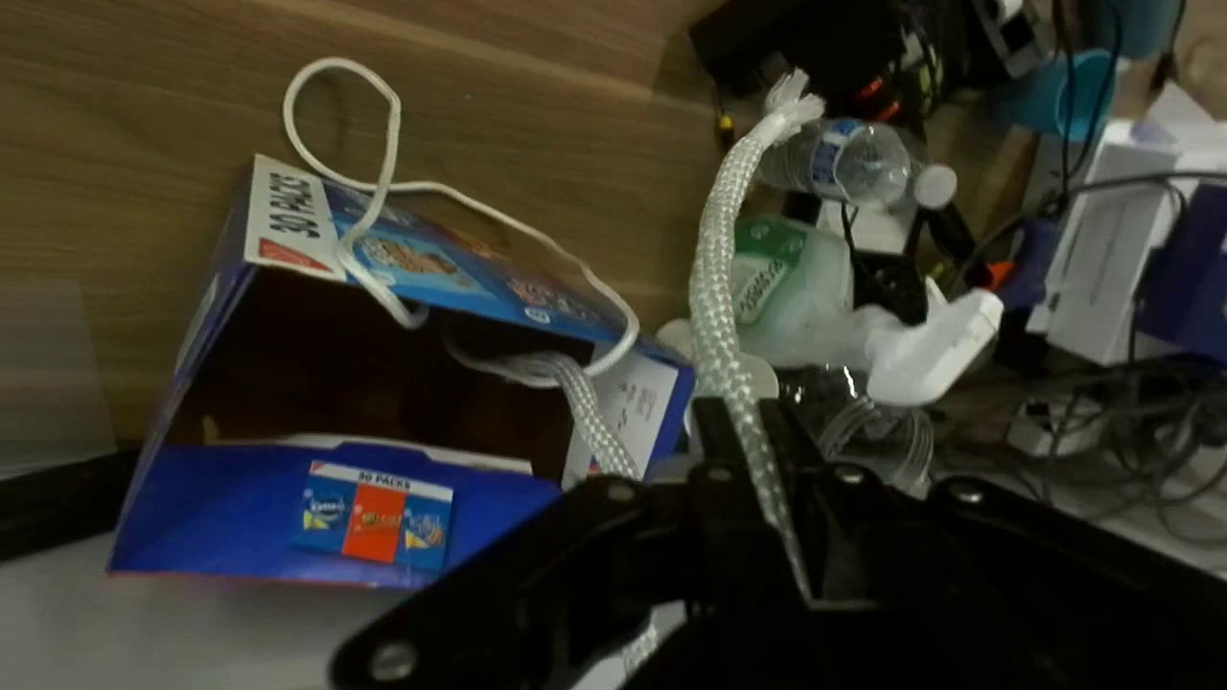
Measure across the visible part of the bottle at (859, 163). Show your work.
True span ~ 6.1 cm
Opposite edges: (851, 204), (869, 123)
Span in pixels = sqrt((869 - 851)**2 + (204 - 123)**2) = 83 px
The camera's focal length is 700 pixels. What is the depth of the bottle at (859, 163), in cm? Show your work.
Depth = focal length * true span / span in pixels = 700 * 6.1 / 83 = 51.4 cm
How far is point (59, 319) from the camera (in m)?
0.471
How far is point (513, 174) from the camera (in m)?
0.545
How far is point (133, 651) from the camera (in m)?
0.383
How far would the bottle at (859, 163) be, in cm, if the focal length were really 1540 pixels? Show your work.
Depth = focal length * true span / span in pixels = 1540 * 6.1 / 83 = 113.2 cm
